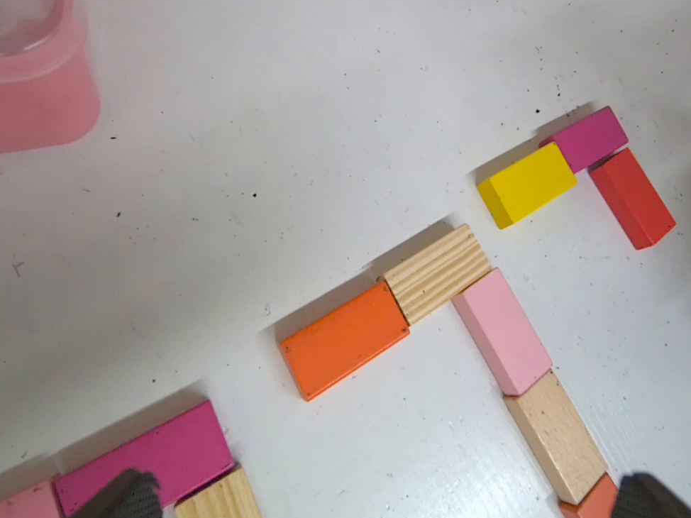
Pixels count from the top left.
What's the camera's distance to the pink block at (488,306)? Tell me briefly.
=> Somewhere near 260 mm.
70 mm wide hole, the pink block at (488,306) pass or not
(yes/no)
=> Yes
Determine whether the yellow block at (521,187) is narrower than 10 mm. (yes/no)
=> No
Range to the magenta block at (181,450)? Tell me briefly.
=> About 195 mm from the camera.
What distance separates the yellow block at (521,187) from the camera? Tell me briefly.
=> About 289 mm.
